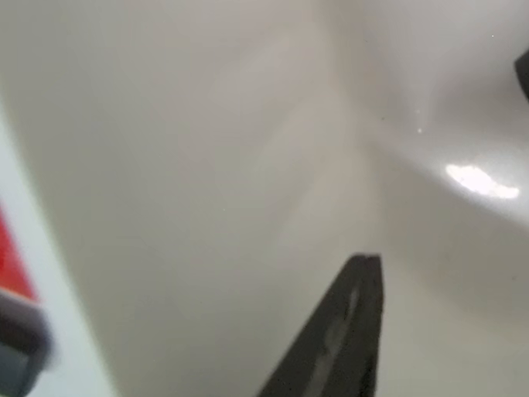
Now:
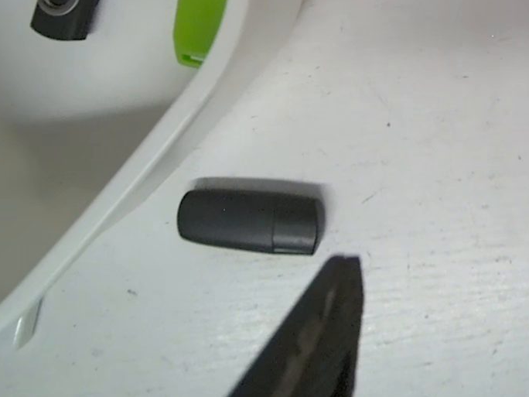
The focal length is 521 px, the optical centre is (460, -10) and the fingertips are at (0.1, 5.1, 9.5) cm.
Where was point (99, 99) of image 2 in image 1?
[525, 206]
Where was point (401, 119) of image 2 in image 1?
out of view
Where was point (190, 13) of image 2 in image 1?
out of view
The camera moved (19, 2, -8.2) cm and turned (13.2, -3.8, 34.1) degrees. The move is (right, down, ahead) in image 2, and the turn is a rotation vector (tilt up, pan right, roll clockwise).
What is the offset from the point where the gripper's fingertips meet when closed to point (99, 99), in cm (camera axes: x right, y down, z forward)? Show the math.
Same point in image 1: (525, 206)
Lens distortion: small
With the camera's turn undone = (525, 206) rotated by (-13.2, 3.8, -34.1) degrees = (733, 263)
Parallax in x = 733 - 99 = 634 px
Pixels from centre = 733 - 460 = 273 px
Depth = (focal length · move right - pixels from centre · move ahead) / parallax = (521 · 19 - 273 · (-8.2)) / 634 = (9899 - (-2238.6)) / 634 = 12137.6 / 634 = 19.1 cm
Right of the camera ≈ -13.3 cm
Down from the camera ≈ 3.7 cm
Offset = (right, down, depth) - fingertips = (-13.3, 3.7, 19.1) - (0.1, 5.1, 9.5) = (-13.4, -1.4, 9.6) cm
Between the fingers? no
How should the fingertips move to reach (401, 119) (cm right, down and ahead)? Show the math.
Same point in image 1: out of view, so can't triangulate
Depth ≈ 18.7 cm
Right of the camera ≈ -2.1 cm
Down from the camera ≈ 4.3 cm
Offset = (right, down, depth) - fingertips = (-2.1, 4.3, 18.7) - (0.1, 5.1, 9.5) = (-2.2, -0.8, 9.2) cm
Between the fingers? no
